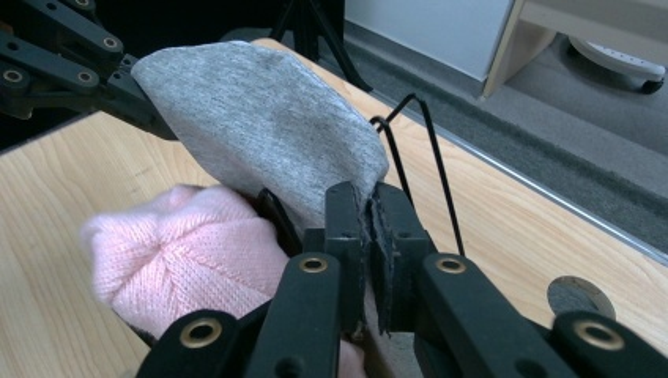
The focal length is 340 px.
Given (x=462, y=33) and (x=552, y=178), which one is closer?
(x=552, y=178)

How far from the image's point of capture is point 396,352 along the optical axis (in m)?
0.107

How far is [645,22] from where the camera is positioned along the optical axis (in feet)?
2.997

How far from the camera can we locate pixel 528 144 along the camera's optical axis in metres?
1.196

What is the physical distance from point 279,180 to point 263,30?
5.513 ft

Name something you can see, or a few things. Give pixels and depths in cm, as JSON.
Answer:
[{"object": "grey hat", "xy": [260, 118], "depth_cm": 12.3}]

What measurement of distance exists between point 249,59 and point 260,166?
0.039 meters

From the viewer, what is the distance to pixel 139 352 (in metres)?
0.266

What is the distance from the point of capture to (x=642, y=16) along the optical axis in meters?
0.909

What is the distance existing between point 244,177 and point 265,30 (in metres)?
1.654

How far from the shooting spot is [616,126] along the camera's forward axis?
1231mm

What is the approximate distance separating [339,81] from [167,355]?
18.28 inches

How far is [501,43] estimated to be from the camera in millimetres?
1197

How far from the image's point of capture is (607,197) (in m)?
1.043

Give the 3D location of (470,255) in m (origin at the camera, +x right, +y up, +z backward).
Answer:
(0.123, -0.060, -0.307)

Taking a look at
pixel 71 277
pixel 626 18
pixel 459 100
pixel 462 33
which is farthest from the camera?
pixel 459 100

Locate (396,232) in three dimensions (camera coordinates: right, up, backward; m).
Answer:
(0.015, -0.010, -0.079)

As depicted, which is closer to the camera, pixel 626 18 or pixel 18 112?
pixel 18 112
